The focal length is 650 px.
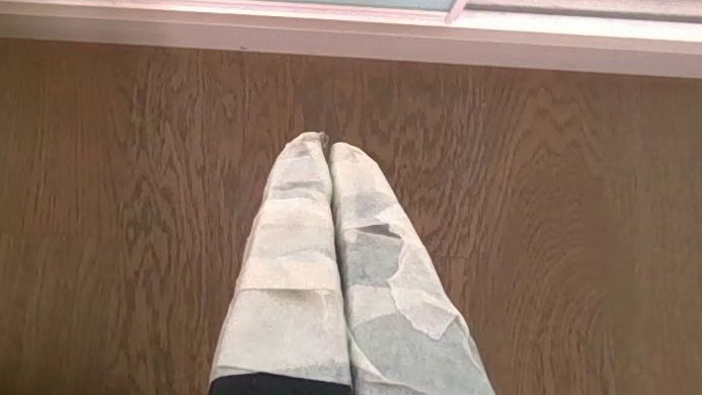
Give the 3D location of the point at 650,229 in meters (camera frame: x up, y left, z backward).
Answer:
(-0.033, -0.312, -0.731)

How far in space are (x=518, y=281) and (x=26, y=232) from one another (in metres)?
0.513

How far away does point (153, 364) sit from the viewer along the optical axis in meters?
0.635

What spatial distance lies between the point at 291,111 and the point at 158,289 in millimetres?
236

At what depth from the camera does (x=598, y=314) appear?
0.705 metres

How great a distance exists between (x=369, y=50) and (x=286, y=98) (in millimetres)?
104

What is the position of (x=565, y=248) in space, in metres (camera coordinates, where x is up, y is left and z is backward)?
(-0.053, -0.221, -0.713)

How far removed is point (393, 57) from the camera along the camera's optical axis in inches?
28.63

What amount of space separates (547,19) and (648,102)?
16.6 centimetres

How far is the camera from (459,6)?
2.146ft

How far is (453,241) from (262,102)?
251 millimetres

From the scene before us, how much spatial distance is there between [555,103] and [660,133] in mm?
118

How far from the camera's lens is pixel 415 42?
0.707m

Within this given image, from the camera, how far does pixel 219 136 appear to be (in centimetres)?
69.2

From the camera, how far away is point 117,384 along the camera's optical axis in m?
0.626

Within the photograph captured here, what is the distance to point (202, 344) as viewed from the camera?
64.8 centimetres

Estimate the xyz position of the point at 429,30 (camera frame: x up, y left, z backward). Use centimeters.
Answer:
(17.3, -7.9, -69.0)

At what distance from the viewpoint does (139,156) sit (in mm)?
676
